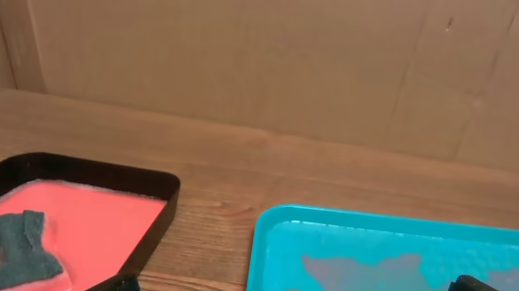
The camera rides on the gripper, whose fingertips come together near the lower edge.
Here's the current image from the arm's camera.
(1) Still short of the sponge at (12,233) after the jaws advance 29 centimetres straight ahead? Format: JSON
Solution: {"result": false}
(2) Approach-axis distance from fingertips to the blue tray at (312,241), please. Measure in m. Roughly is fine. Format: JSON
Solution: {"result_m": 0.22}
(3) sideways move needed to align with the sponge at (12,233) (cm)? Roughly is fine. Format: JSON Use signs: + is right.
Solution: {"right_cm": -24}
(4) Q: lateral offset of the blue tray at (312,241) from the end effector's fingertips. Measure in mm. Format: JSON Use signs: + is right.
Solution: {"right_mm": 19}
